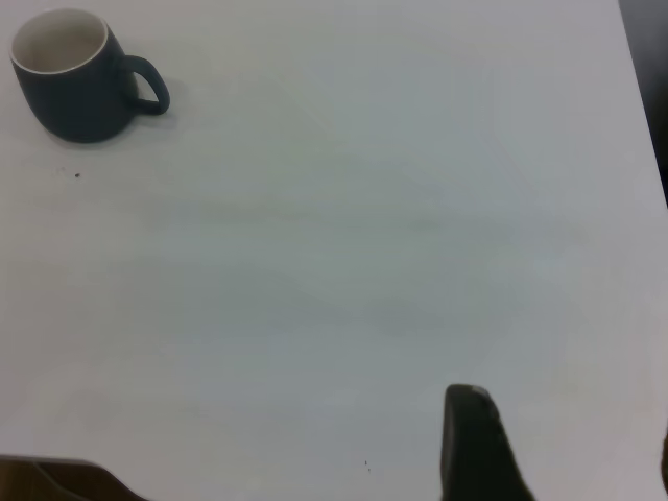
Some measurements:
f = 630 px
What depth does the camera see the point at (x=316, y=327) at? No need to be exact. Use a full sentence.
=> Relative to the camera, the point at (x=316, y=327) sits at a depth of 50 cm.
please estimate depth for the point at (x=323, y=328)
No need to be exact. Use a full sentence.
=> The point at (x=323, y=328) lies at roughly 50 cm from the camera.
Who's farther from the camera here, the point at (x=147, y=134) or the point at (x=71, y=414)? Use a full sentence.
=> From the camera's viewpoint, the farther of the point at (x=147, y=134) and the point at (x=71, y=414) is the point at (x=147, y=134).
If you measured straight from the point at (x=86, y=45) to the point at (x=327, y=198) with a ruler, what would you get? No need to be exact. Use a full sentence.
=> A straight line from the point at (x=86, y=45) to the point at (x=327, y=198) would be 24 cm long.
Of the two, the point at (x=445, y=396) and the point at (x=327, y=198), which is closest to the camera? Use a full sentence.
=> Of the point at (x=445, y=396) and the point at (x=327, y=198), the camera is closer to the point at (x=445, y=396).
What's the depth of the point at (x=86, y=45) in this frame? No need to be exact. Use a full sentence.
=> The camera sees the point at (x=86, y=45) at a depth of 55 cm.
